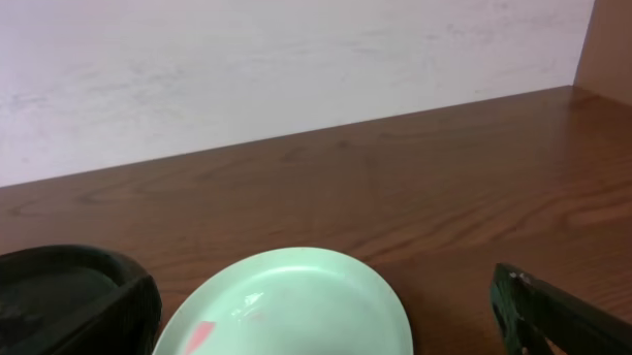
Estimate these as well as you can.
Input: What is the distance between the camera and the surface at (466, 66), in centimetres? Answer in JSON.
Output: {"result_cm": 59.9}
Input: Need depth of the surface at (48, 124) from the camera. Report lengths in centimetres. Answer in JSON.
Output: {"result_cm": 56.0}
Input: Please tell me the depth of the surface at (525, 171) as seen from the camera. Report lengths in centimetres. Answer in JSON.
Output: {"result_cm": 42.1}
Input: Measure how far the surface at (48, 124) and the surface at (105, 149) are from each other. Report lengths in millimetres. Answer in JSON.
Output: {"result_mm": 94}
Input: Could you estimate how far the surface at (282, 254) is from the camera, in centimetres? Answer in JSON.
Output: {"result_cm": 31.9}
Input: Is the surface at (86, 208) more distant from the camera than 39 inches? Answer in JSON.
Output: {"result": false}
